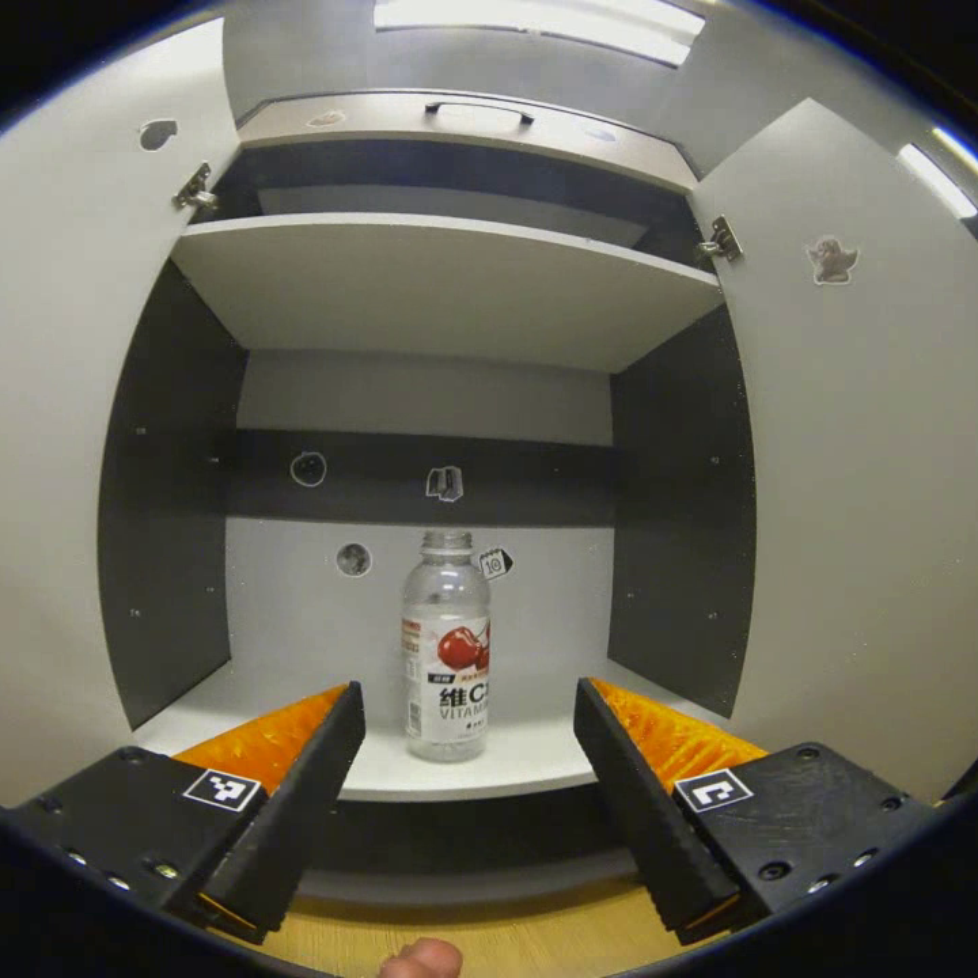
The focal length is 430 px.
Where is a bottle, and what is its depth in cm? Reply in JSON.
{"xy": [448, 622], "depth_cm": 26.2}
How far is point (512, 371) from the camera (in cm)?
52.7
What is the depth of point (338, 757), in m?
0.11
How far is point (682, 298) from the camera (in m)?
0.33
